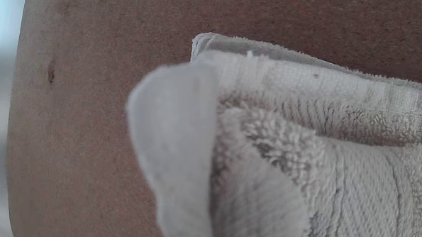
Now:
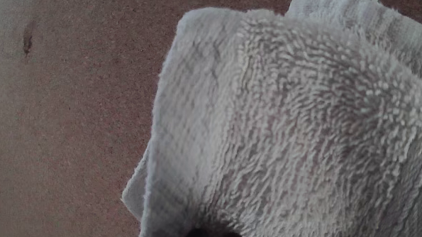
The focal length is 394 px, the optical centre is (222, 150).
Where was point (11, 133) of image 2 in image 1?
[43, 142]
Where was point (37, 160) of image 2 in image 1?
[62, 157]
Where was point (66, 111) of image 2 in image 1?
[80, 118]
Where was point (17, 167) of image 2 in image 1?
[48, 167]
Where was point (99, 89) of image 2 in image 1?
[99, 99]
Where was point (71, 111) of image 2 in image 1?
[83, 117]
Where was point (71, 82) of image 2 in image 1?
[82, 98]
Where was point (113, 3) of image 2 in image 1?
[104, 41]
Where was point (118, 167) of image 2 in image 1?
[113, 149]
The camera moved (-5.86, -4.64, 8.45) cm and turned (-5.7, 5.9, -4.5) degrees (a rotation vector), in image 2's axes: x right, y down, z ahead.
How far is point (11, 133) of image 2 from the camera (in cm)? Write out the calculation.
Match in image 1: (43, 142)
Lens distortion: too large to triangulate
Estimated depth ~ 26.2 cm
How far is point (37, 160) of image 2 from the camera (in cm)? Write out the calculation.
Match in image 1: (62, 157)
Lens distortion: too large to triangulate
Estimated depth ~ 24.3 cm
